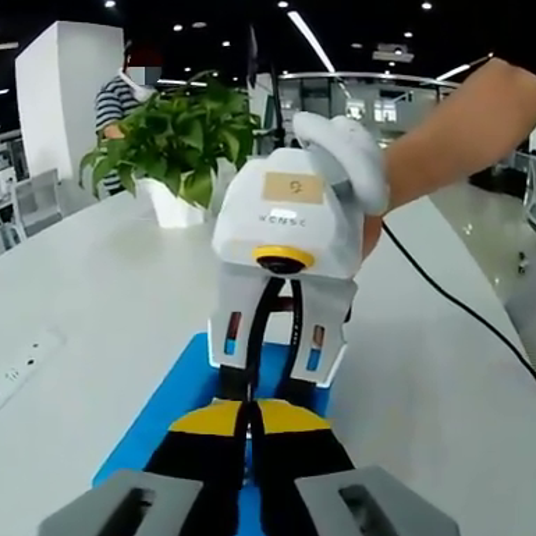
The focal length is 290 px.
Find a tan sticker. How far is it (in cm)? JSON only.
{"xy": [283, 187], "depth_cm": 11.8}
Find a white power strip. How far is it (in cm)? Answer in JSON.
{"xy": [35, 354], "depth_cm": 30.3}
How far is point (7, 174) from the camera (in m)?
2.254
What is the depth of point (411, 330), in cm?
29.6
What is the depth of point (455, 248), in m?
0.459
